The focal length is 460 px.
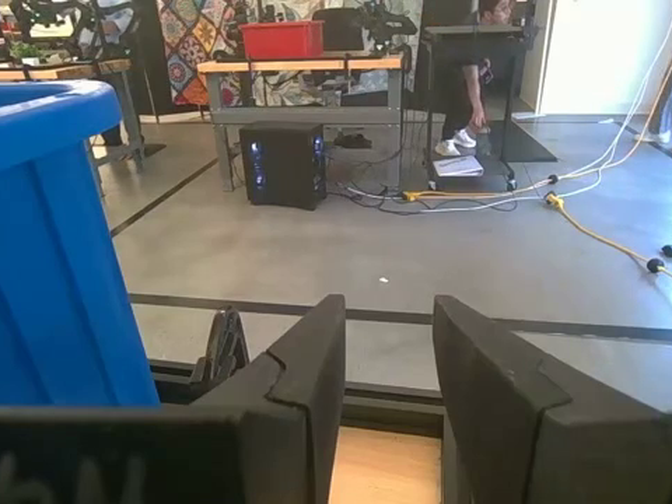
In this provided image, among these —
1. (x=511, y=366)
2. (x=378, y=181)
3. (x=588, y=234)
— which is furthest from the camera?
(x=378, y=181)

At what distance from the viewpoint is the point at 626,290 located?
191.1 centimetres

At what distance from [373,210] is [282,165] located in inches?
25.68

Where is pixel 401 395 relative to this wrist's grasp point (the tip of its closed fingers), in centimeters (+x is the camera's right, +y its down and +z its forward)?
(2.9, 7.4, 17.9)

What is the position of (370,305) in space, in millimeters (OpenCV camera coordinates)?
(148, 230, 1935)

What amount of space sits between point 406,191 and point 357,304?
129.4cm

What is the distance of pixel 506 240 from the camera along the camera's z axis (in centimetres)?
239.0

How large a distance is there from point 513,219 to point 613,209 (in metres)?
0.61

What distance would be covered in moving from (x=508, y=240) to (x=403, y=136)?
1236mm

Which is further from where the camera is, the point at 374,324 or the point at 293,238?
the point at 293,238

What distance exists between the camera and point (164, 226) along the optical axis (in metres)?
2.77

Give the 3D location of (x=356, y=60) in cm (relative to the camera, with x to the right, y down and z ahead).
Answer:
(12.3, -114.4, 269.0)

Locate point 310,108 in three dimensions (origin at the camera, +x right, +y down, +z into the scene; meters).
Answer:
(-0.170, -0.953, 2.999)

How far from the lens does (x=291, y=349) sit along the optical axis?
0.08 m

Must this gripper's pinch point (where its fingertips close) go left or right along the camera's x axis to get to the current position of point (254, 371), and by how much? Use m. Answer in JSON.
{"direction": "left", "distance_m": 0.025}

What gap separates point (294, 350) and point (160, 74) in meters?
5.09

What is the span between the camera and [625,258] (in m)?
2.14

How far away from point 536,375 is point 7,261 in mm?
159

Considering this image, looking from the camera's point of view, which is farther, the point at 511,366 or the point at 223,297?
the point at 223,297

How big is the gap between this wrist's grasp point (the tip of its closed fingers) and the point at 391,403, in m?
0.19

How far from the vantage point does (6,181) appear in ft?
0.47

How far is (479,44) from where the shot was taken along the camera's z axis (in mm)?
2761

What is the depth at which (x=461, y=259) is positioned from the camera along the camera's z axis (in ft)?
7.30

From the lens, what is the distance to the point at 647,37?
4193 millimetres

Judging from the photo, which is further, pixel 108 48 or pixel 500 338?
pixel 108 48

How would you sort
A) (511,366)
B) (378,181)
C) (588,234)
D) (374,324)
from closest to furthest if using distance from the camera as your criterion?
(511,366) → (374,324) → (588,234) → (378,181)

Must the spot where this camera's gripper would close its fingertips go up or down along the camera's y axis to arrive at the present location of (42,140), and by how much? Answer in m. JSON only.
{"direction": "up", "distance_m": 0.054}
